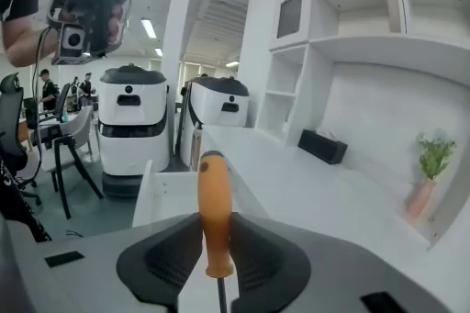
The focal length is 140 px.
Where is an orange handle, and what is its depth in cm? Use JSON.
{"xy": [215, 212], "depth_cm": 10.2}
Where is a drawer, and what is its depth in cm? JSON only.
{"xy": [159, 185], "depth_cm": 38.7}
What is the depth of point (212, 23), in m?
2.324
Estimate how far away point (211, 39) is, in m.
3.217
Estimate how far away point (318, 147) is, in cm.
57.7
